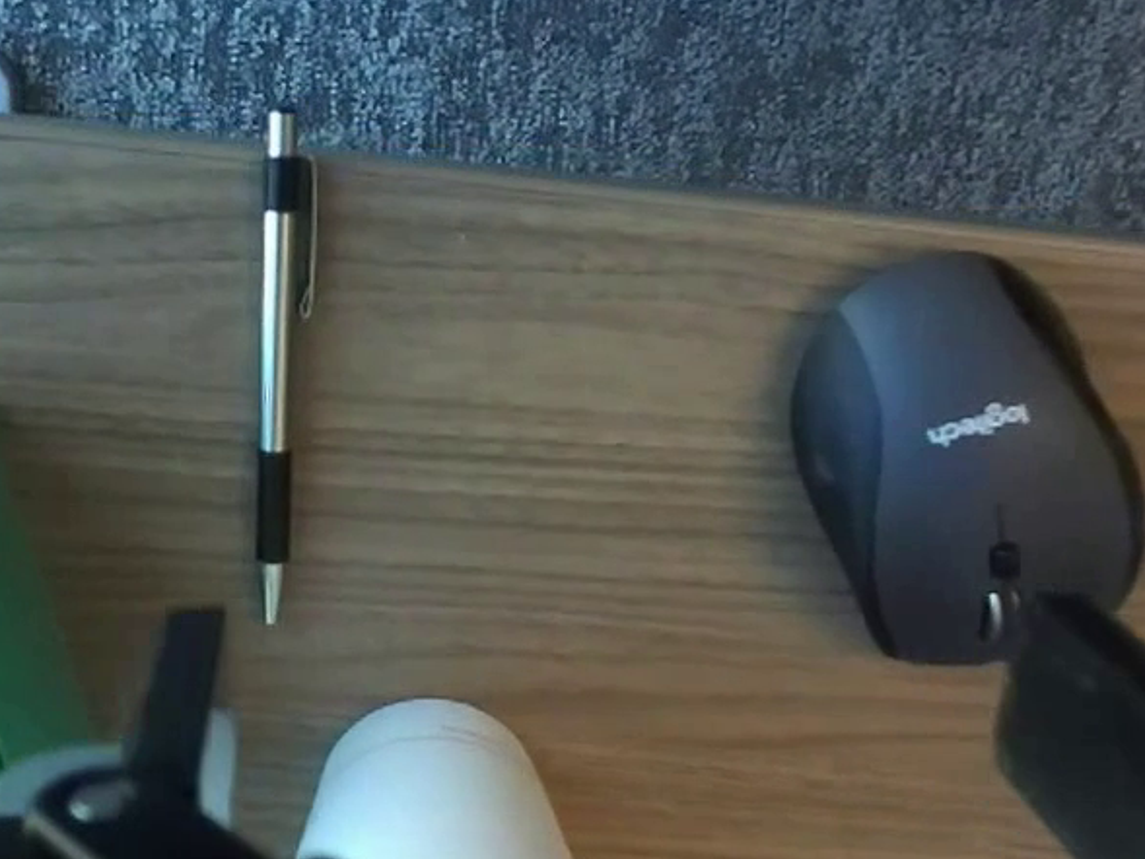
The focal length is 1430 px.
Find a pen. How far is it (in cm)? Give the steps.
Pixel: (277, 352)
Edge pixels: (278, 617), (291, 114)
Size in pixels = √((291 − 278)² + (617 − 114)²) = 503 px
Physical size ≈ 12.5 cm
Depth = focal length × physical size ÷ size in pixels = 1430 × 12.5 ÷ 503 = 35.5 cm
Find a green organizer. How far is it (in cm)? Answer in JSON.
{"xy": [8, 640], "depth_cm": 33.2}
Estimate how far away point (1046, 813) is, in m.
0.15
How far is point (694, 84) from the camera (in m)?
1.01
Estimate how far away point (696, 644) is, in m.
0.37
